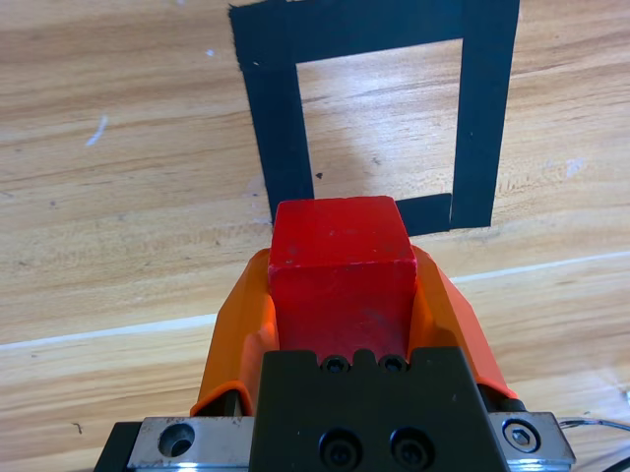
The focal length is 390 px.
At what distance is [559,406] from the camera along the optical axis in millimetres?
261

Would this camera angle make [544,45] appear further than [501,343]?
No

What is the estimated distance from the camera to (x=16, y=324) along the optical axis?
0.616 ft

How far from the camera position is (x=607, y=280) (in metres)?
0.207

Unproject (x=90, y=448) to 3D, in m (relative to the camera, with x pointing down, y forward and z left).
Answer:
(0.132, 0.239, 0.140)

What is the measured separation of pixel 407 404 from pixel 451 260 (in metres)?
0.134

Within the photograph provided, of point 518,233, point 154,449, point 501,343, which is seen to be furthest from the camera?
point 501,343

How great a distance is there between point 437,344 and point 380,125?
0.092m

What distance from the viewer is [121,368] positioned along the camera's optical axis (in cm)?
20.8

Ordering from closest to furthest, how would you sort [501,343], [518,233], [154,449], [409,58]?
[154,449]
[409,58]
[518,233]
[501,343]

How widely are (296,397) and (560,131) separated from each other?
16.0 centimetres

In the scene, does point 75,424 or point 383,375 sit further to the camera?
point 75,424

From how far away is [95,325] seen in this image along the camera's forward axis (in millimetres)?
193

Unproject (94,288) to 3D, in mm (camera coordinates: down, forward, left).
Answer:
(23, 181, 104)

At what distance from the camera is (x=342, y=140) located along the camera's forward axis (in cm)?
15.7

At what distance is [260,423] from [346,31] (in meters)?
0.129

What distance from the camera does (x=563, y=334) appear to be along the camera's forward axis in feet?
0.740

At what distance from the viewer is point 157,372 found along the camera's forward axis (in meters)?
0.212

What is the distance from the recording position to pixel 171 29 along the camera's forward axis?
0.132 metres

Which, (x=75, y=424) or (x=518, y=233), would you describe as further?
(x=75, y=424)

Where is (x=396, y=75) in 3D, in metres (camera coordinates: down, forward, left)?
(-0.062, 0.146, -0.031)
